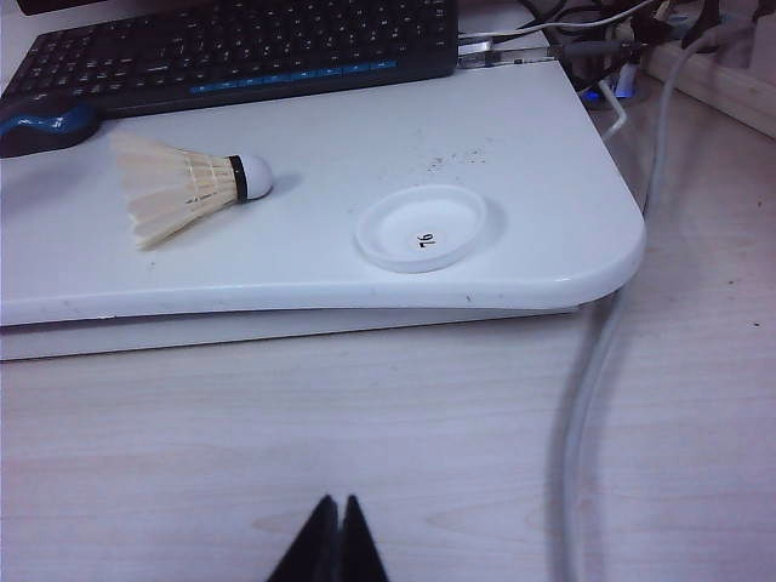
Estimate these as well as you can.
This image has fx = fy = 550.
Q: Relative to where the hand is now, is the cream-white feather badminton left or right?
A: Left.
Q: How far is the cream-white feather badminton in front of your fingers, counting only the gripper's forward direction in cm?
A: 24.1 cm.
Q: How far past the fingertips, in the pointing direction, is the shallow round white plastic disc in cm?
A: 20.7 cm.
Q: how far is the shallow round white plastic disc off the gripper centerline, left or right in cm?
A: Right by 2.0 cm.
